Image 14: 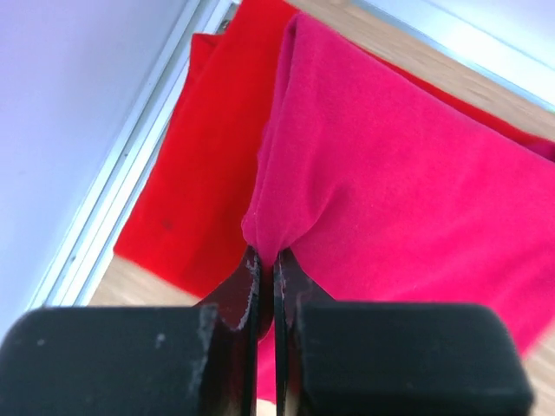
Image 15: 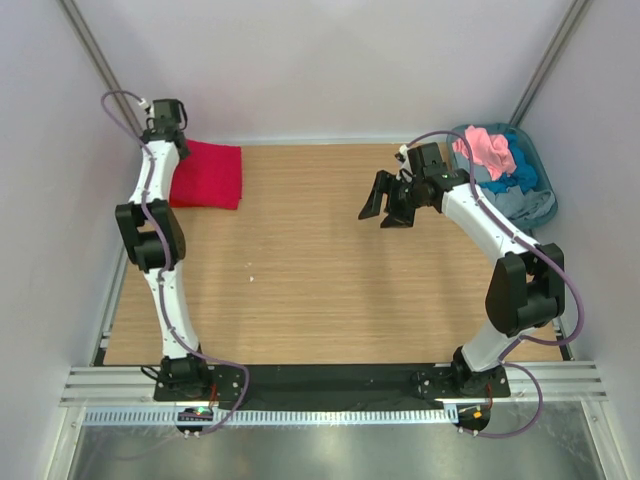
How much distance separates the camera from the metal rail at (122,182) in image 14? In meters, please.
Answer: approximately 0.302 meters
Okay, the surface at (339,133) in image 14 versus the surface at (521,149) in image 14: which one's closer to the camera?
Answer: the surface at (339,133) in image 14
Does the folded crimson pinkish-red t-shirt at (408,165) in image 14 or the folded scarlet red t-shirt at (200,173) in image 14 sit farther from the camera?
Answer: the folded scarlet red t-shirt
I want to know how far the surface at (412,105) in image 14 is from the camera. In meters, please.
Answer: approximately 0.185 meters
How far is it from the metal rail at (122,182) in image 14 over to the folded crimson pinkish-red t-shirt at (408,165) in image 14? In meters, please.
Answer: approximately 0.240 meters
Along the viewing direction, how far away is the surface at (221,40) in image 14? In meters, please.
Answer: approximately 0.235 meters
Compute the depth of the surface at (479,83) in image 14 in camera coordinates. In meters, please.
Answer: approximately 0.237 meters
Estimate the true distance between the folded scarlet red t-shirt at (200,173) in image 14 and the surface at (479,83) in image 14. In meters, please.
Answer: approximately 0.207 meters
